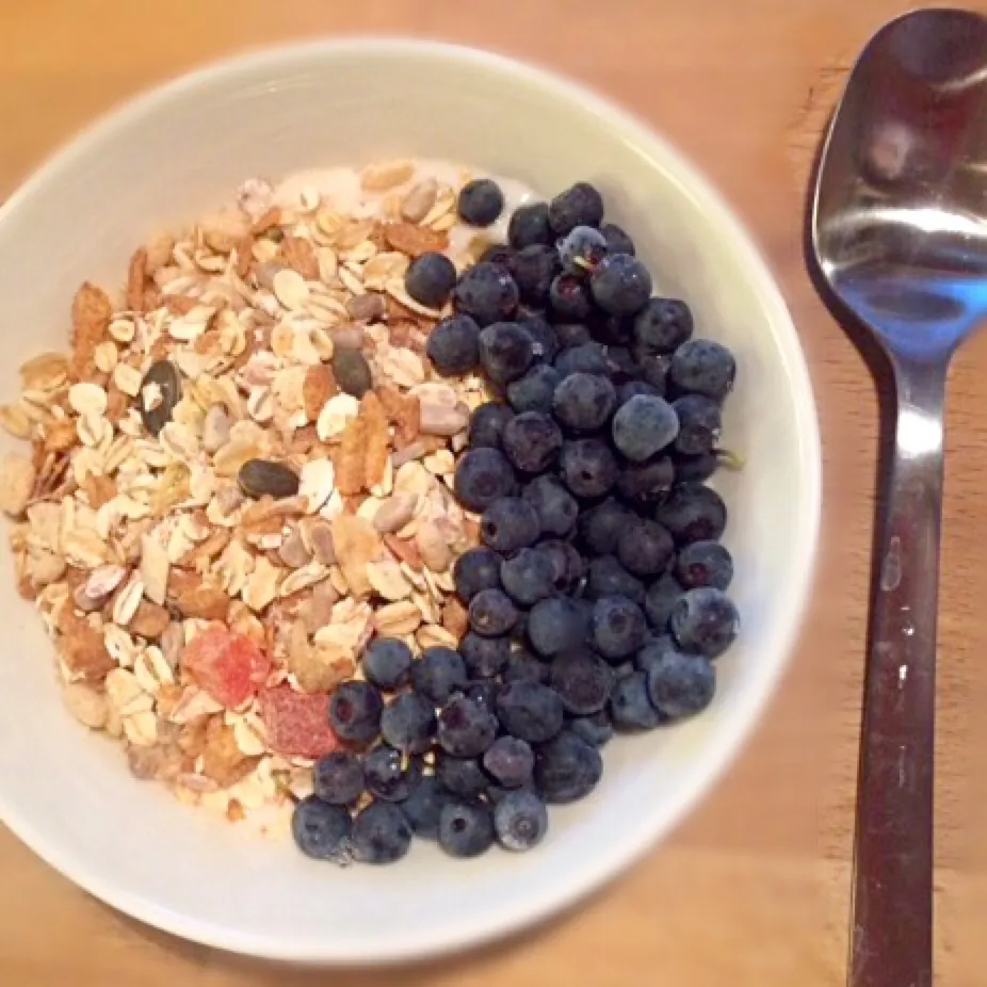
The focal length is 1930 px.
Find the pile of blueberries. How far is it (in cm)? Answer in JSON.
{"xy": [550, 547], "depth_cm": 33.2}
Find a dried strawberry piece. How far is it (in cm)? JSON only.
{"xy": [226, 665], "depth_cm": 33.5}
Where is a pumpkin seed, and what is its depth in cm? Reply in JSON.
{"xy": [159, 394], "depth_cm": 34.8}
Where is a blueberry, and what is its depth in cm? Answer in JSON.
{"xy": [567, 769], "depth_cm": 32.3}
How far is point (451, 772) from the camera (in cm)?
32.6
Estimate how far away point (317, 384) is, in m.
0.344
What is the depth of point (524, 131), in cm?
35.3
